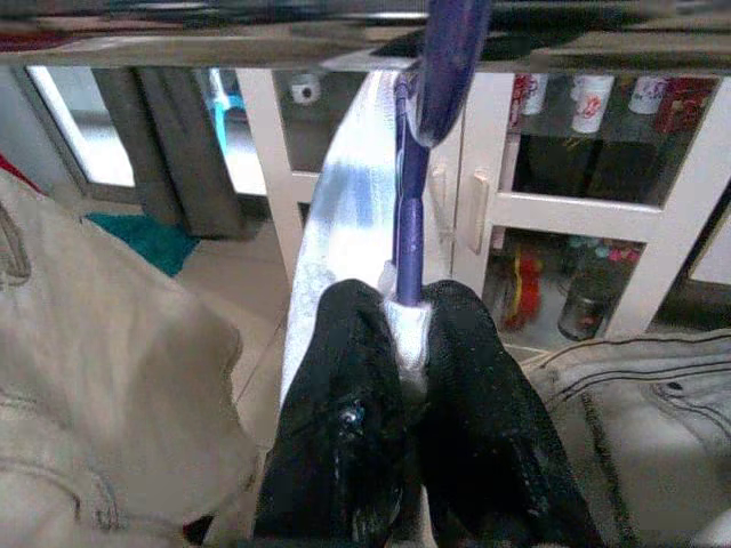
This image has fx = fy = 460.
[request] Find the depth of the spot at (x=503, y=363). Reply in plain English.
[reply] The z-distance from the camera to the spot at (x=503, y=363) is 6.8 cm.
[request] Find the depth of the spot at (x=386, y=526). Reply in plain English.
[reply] The z-distance from the camera to the spot at (x=386, y=526) is 6.0 cm.
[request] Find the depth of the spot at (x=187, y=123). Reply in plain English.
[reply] The z-distance from the camera to the spot at (x=187, y=123) is 107.4 cm.
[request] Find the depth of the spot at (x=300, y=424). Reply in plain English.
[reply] The z-distance from the camera to the spot at (x=300, y=424) is 6.0 cm.
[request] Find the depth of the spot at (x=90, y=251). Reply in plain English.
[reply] The z-distance from the camera to the spot at (x=90, y=251) is 41.9 cm.
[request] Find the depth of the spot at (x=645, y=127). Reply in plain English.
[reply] The z-distance from the camera to the spot at (x=645, y=127) is 65.3 cm.
